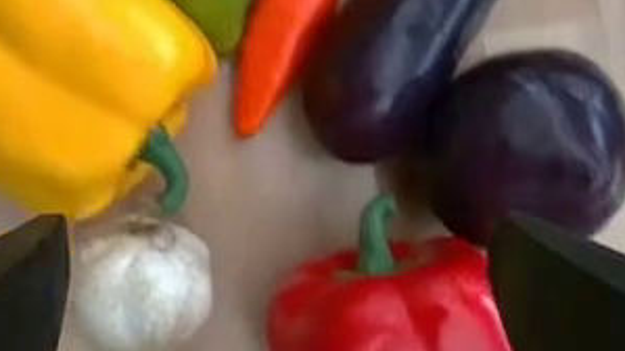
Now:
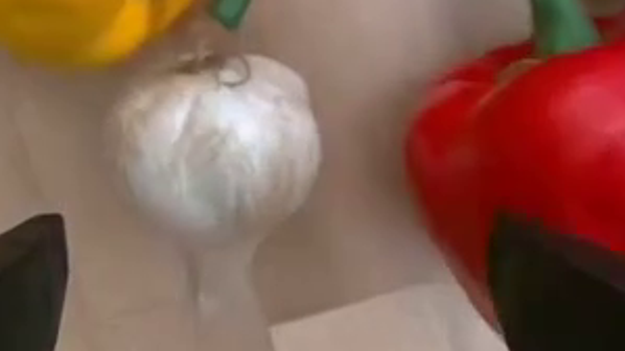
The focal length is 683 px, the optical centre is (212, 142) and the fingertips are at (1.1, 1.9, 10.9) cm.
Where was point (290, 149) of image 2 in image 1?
[192, 300]
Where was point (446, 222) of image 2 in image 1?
out of view
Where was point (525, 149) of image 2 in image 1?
[338, 333]
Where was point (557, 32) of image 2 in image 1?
[369, 258]
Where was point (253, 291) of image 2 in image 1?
out of view
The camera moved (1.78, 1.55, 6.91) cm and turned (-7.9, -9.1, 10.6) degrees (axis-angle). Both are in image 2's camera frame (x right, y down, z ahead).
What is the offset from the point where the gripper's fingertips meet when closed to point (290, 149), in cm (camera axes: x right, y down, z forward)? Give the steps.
In image 1: (192, 300)
Lens distortion: small
Without the rotation = (192, 300) rotated by (7.9, 9.1, -10.6) degrees = (320, 196)
Parallax in y = 196 - 149 = 47 px
Pixels from centre = 196 - 142 = 54 px
Depth = (focal length × move down - pixels from centre × move ahead) / parallax = (683 × 1.55 - 54 × 6.91) / 47 = (1058.65 - 373.14) / 47 = 685.51 / 47 = 14.6 cm
Right of the camera = (x - centre x) × depth / focal length = (290 - 212) × 14.6 / 683 = 1.7 cm
Down from the camera = (y - centre y) × depth / focal length = (149 - 142) × 14.6 / 683 = 0.1 cm
From the fingertips = (right, down, depth) - fingertips = (1.7, 0.1, 14.6) - (1.1, 1.9, 10.9) = (0.6, -1.8, 3.7) cm
Between the fingers? no
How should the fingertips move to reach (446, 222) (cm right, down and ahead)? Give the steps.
In image 1: out of view, so can't triangulate
Depth by eye ≈ 13.3 cm
Right of the camera = (x - centre x) × depth / focal length = (446 - 212) × 13.3 / 683 = 4.6 cm
Down from the camera = (y - centre y) × depth / focal length = (222 - 142) × 13.3 / 683 = 1.6 cm
From the fingertips = (right, down, depth) - fingertips = (4.6, 1.6, 13.3) - (1.1, 1.9, 10.9) = (3.5, -0.3, 2.4) cm
Between the fingers? no
